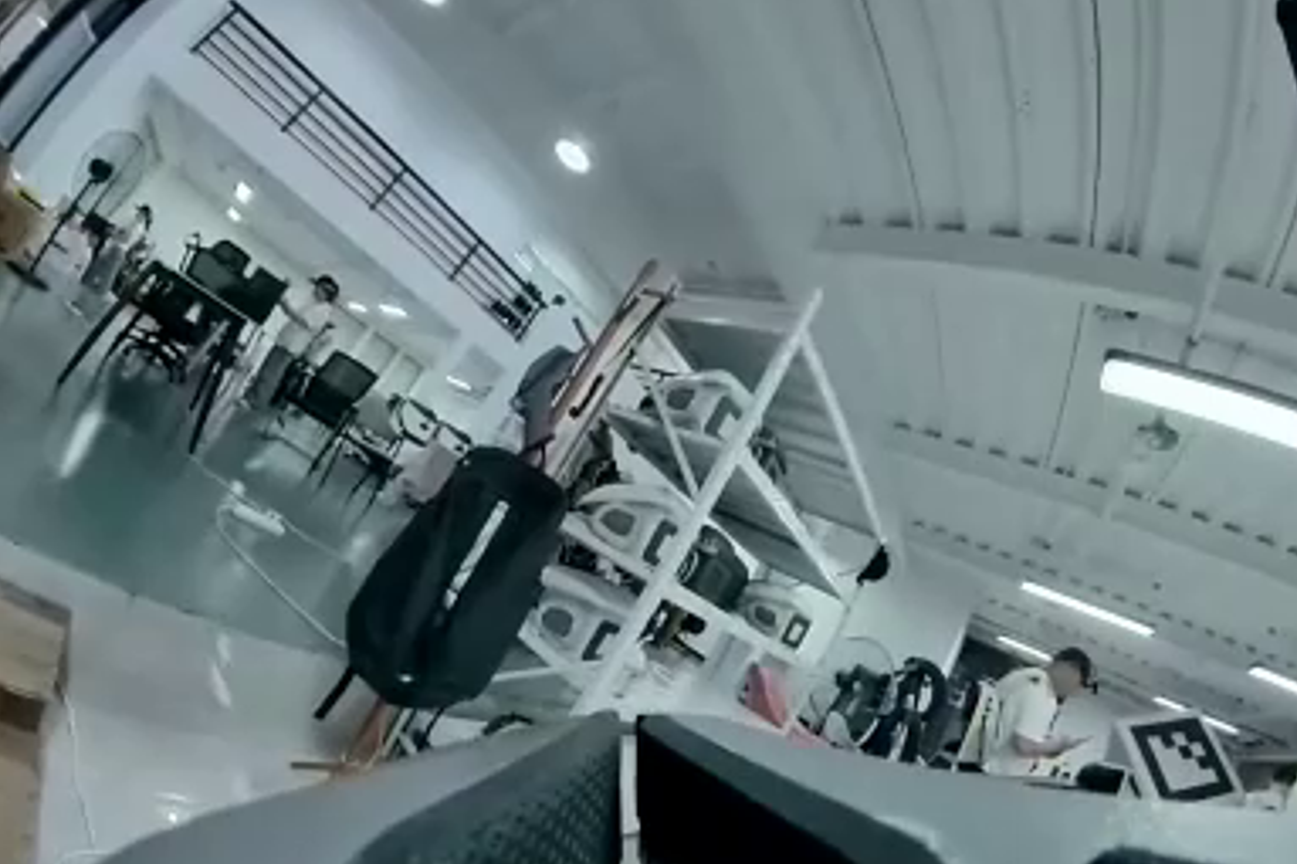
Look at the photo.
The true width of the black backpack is 12.2 inches.
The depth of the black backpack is 40.3 inches.
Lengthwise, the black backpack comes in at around 22.6 inches.
